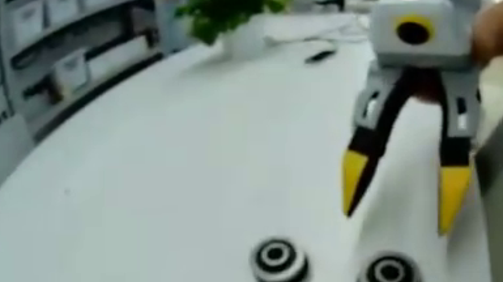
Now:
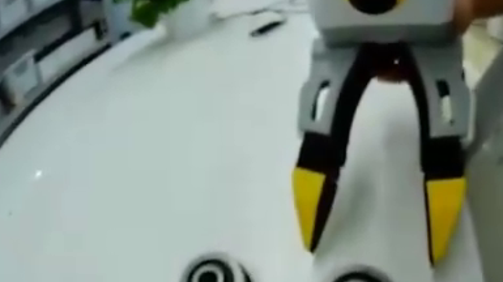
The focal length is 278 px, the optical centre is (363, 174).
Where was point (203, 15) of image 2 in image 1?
[259, 37]
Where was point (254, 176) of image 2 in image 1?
[313, 183]
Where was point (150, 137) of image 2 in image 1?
[218, 144]
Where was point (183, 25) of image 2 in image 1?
[241, 45]
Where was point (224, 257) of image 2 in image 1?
[288, 239]
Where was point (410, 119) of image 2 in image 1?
hidden
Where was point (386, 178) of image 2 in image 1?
[420, 192]
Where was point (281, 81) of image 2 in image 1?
[335, 107]
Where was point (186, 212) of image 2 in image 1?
[254, 205]
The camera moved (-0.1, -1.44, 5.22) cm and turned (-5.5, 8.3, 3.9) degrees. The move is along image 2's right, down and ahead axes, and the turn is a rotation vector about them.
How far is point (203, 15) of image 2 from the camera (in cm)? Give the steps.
Match in image 1: (259, 37)
Lens distortion: too large to triangulate
Depth ≈ 57.4 cm
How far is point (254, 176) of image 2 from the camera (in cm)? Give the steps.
Match in image 1: (313, 183)
Lens distortion: too large to triangulate
Depth ≈ 21.3 cm
